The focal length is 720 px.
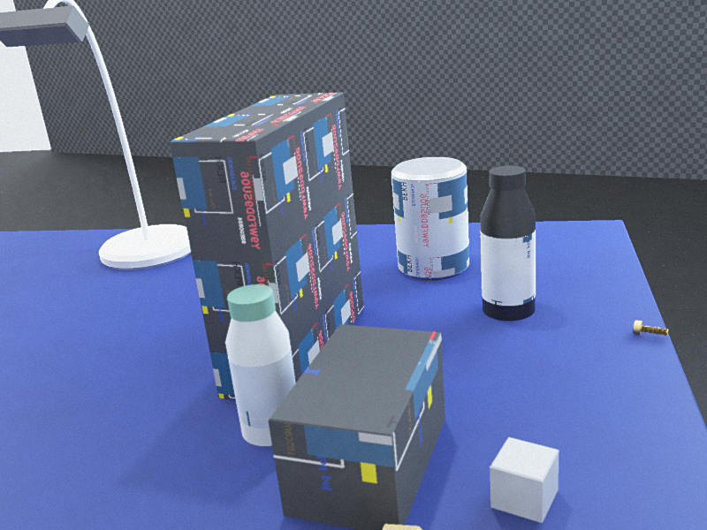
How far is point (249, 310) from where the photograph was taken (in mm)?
463

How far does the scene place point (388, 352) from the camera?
460mm

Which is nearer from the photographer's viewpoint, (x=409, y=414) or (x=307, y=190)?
(x=409, y=414)

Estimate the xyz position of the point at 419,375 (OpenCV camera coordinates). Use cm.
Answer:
(3.9, 6.6, 43.1)

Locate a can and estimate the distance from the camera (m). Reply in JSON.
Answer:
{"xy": [431, 217], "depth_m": 0.696}

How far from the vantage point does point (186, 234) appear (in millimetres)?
874

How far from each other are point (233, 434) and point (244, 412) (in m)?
0.031

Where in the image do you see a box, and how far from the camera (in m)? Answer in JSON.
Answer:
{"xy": [273, 220], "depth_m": 0.490}

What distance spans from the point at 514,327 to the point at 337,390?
0.247 m

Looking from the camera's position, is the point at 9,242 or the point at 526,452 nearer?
the point at 526,452

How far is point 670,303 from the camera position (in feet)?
7.667

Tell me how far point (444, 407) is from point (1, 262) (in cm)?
64.5

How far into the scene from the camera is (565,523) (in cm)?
40.4

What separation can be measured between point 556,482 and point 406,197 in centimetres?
34.4

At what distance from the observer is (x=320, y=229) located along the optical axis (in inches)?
22.41

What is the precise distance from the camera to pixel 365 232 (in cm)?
87.4

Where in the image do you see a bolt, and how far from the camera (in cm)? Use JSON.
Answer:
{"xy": [642, 328], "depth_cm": 58.4}

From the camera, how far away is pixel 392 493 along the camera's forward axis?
1.291ft

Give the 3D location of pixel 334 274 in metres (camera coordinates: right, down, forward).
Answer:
(-0.016, 0.008, 0.603)

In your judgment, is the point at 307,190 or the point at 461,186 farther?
the point at 461,186

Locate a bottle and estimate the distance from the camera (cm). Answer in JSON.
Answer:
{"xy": [508, 246], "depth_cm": 60.5}
